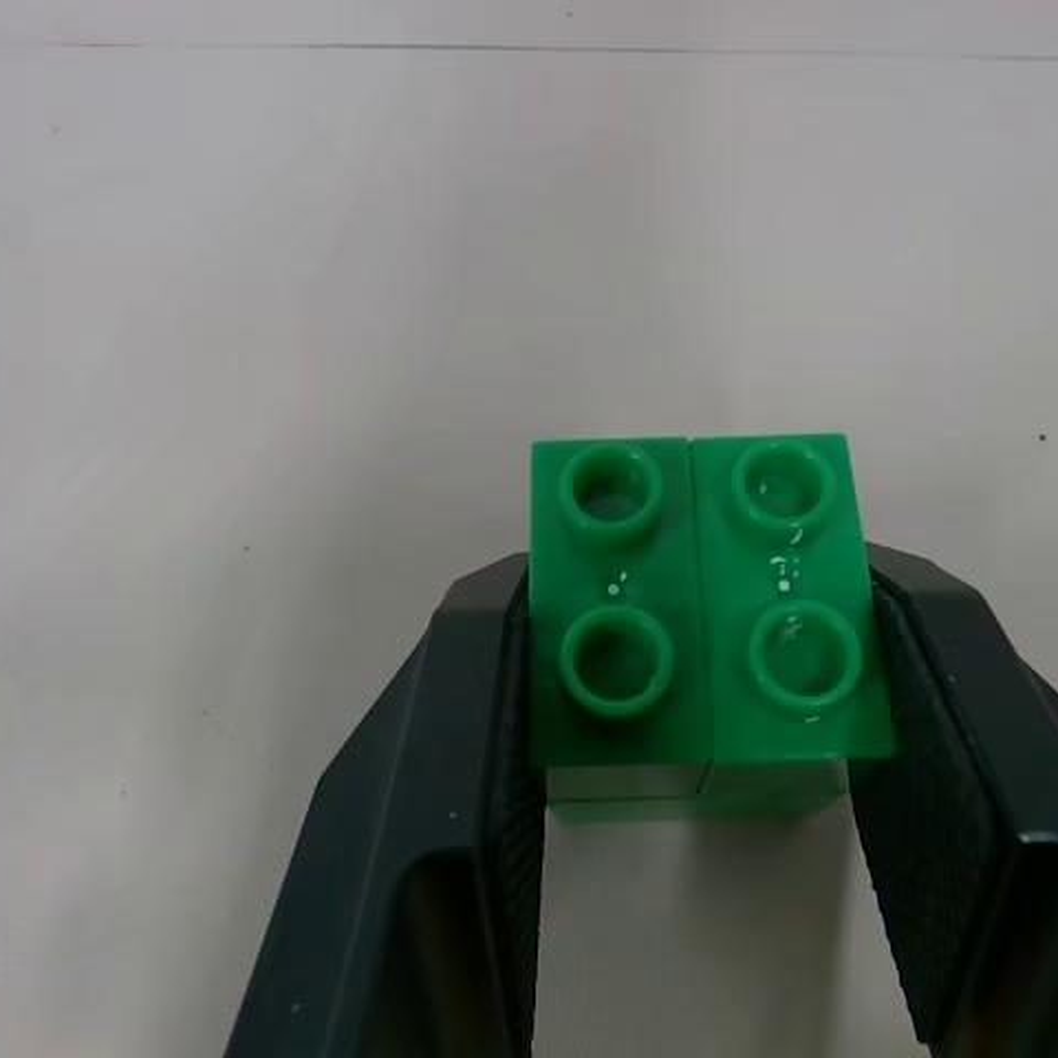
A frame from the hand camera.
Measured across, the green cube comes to 3.2 cm.
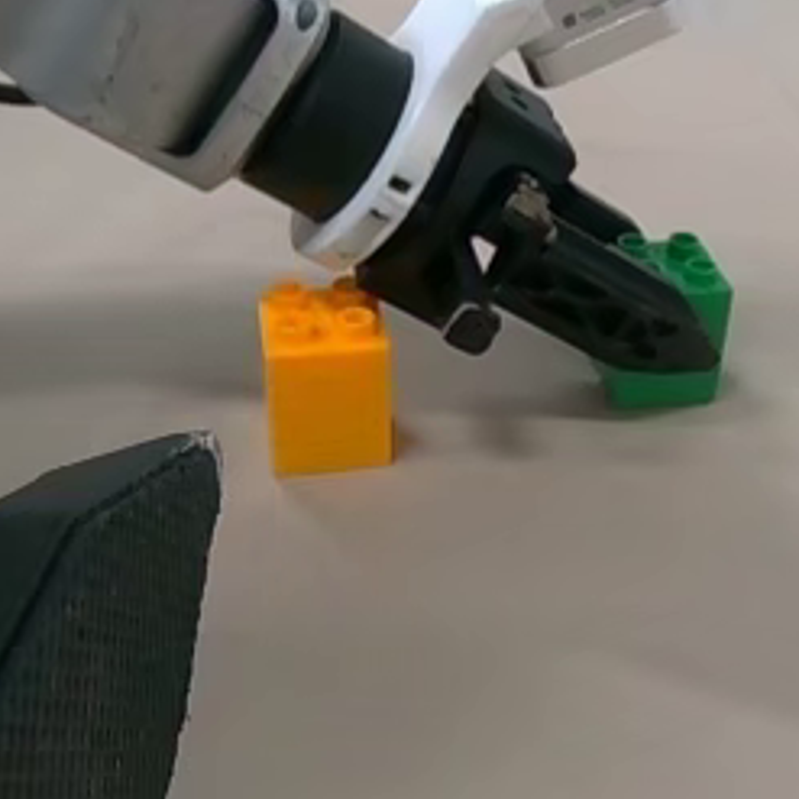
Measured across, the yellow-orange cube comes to 3.1 cm.
